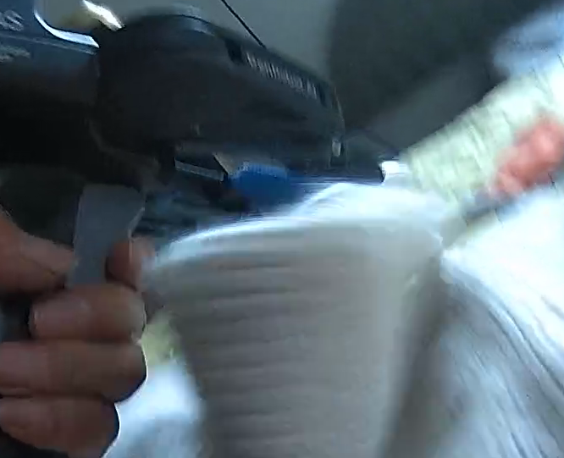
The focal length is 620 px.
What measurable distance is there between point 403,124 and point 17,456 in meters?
1.427

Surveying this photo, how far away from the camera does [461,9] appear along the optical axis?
4.524 feet

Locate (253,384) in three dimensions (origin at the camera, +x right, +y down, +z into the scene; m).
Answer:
(-0.004, 0.023, 0.092)

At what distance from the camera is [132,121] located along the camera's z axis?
5.67 inches

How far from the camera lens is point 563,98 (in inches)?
20.24

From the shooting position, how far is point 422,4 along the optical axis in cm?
139.9

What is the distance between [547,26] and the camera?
41.48 inches

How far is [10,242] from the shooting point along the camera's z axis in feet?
0.484

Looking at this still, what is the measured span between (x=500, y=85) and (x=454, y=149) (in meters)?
0.567

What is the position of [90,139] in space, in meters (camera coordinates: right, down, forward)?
(-0.047, -0.023, 0.151)

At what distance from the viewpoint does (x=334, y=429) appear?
0.094m

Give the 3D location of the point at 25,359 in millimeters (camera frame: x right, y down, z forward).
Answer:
(-64, 31, 146)

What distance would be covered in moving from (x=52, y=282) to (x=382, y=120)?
4.620 ft

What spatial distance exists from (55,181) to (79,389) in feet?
0.180

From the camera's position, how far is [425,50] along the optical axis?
1428 mm

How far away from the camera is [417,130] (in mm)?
1487
